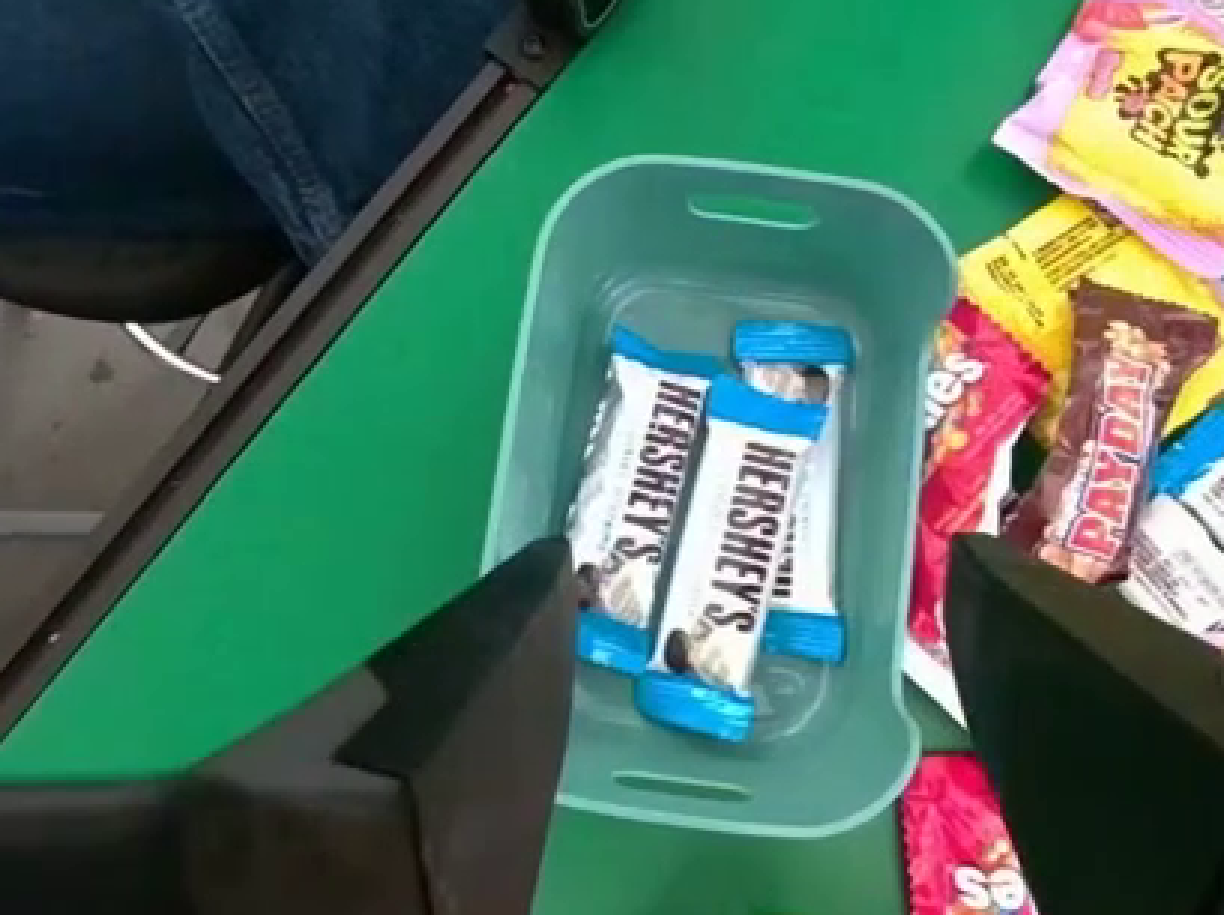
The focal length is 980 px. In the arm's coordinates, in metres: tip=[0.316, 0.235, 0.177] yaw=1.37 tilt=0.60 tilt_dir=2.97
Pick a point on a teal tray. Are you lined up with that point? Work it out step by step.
Teal tray: at (576, 315)
Where the gripper would land if it went straight down: (711, 638)
Gap right in the picture ≈ -0.036 m
Gap up in the picture ≈ 0.087 m
Picture right, in the arm's axes = (cos(yaw), sin(yaw)) = (cos(1.37), sin(1.37)) = (0.199, 0.980)
Picture up, in the arm's axes = (-sin(yaw), cos(yaw)) = (-0.980, 0.199)
Move = gap right × picture right + gap up × picture up = -0.036 × (0.199, 0.980) + 0.087 × (-0.980, 0.199) = (-0.092, -0.018) m
Goal = tip + move = (0.316, 0.235) + (-0.092, -0.018) = (0.224, 0.217) m
Length of the move = √((-0.092)² + (-0.018)²) = 0.094 m
Lined up (within 0.02 m)? 0.094 ≥ 0.02, so no
